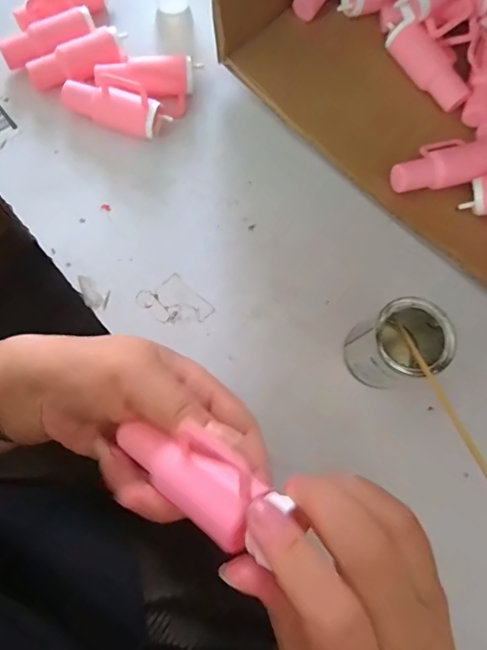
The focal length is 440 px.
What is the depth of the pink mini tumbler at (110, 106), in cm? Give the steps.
Endpoints: (61, 89), (171, 120)
Real span ≈ 9.4 cm
Span in the image = √((171 − 61)² + (120 − 89)²) = 114 px
Distance = focal length × real span / span in the image = 440 × 9.4 / 114 = 36.3 cm
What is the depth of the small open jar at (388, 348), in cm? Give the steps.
Endpoints: (343, 342), (456, 342)
Real span ≈ 7.9 cm
Span in the image = 456 − 343 = 113 px
Distance = focal length × real span / span in the image = 440 × 7.9 / 113 = 30.8 cm
